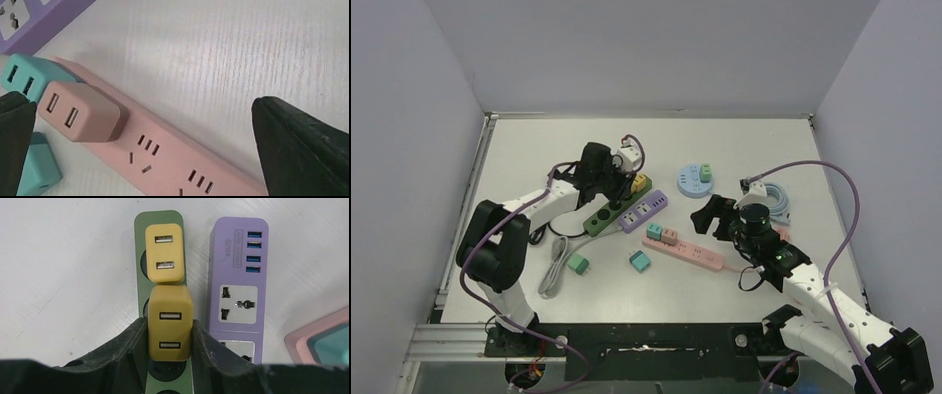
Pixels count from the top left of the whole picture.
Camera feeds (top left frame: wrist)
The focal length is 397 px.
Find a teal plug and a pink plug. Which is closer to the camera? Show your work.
Teal plug: pixel (25, 78), depth ≈ 26.1 cm
Pink plug: pixel (82, 112), depth ≈ 23.5 cm
Depths: 23.5 < 26.1
Closer to the camera: pink plug
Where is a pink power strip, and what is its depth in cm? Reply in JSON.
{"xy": [201, 188], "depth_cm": 23.9}
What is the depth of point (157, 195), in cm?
25.2
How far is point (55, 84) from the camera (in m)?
0.248
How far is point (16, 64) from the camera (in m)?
0.268
